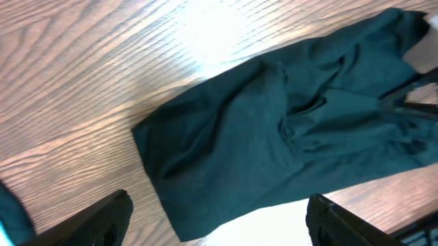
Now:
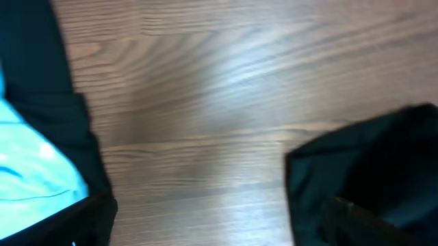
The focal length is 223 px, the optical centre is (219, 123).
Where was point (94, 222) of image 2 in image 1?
on the gripper
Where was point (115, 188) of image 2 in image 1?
[25, 199]
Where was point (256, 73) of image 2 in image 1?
[112, 45]
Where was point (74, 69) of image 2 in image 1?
out of view
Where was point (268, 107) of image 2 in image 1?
[139, 74]
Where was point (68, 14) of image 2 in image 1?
out of view
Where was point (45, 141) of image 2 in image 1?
out of view
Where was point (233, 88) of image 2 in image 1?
[96, 67]
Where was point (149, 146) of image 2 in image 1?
[40, 148]
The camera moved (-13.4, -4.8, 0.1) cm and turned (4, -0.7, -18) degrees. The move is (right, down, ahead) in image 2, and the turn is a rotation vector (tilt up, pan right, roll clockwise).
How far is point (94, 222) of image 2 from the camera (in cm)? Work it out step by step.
Same point in image 1: it moves with the camera, so can't triangulate
Depth by eye: about 8.0 cm
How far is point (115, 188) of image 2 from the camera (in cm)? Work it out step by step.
Same point in image 1: (25, 199)
Lens distortion: small
With the camera's turn undone = (25, 199) rotated by (-4, 0.7, 18) degrees = (10, 151)
Parallax in x = 10 - 115 = -105 px
Pixels from centre = 10 - 219 = -209 px
Depth = (focal length * move right - pixels from centre * move ahead) / parallax = (223 * (-13.4) - (-209) * 0.1) / (-105) = (-2988.2 - (-20.9)) / (-105) = -2967.3 / (-105) = 28.3 cm
